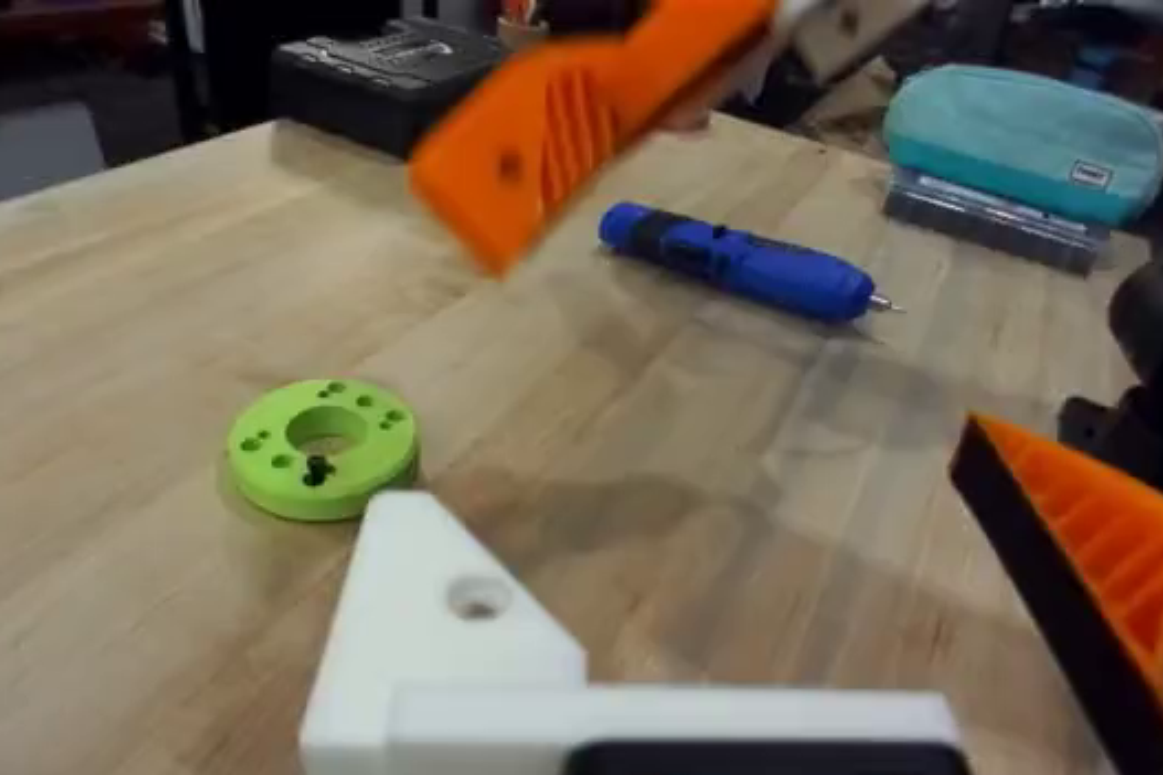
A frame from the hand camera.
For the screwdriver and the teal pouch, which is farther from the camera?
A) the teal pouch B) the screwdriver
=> A
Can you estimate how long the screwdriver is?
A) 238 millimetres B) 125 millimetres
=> A
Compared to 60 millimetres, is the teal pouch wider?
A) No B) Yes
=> B
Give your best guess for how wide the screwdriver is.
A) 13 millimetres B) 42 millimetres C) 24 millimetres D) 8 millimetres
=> B
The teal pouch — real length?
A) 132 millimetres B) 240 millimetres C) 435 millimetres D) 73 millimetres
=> B
